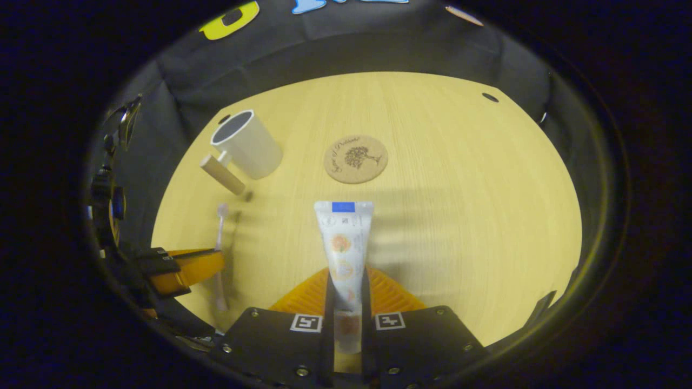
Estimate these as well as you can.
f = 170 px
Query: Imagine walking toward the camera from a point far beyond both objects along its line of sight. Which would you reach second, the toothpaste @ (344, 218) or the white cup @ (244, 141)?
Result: The toothpaste
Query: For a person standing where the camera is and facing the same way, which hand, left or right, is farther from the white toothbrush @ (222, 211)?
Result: Right
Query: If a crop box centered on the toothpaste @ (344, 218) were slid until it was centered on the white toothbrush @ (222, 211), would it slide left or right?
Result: Left
